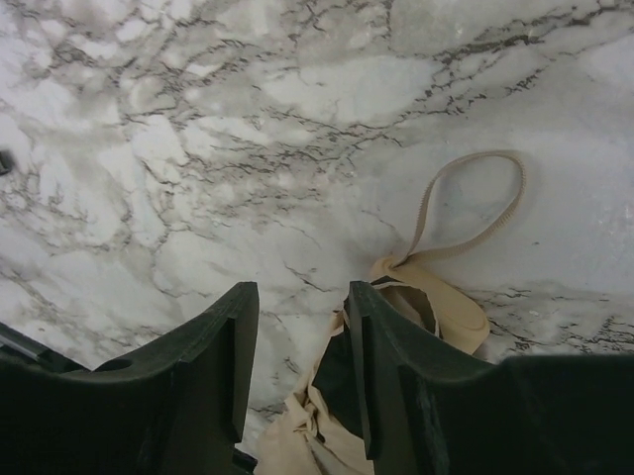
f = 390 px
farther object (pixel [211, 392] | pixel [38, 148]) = Pixel [38, 148].
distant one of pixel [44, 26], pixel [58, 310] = Pixel [58, 310].
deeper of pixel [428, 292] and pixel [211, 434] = Pixel [428, 292].
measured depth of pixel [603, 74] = 5 inches.
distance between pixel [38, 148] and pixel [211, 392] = 12 inches.
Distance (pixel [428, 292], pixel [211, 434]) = 4 inches.
